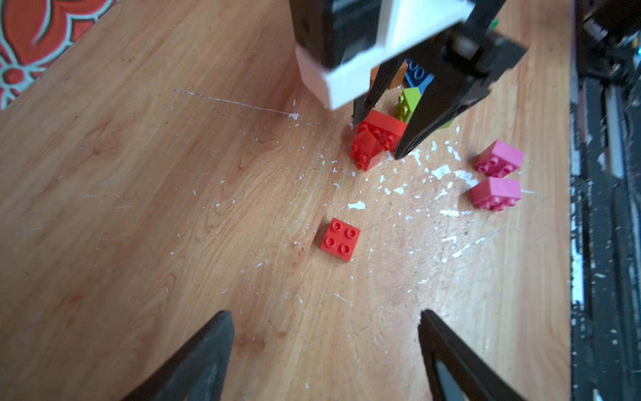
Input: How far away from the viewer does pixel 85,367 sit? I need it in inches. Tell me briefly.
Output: Around 8.0 inches.
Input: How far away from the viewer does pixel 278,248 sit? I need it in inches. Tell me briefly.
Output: Around 9.5 inches.
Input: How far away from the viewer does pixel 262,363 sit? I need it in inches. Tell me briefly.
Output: Around 8.1 inches.
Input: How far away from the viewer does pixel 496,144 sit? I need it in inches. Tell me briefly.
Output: Around 9.8 inches.
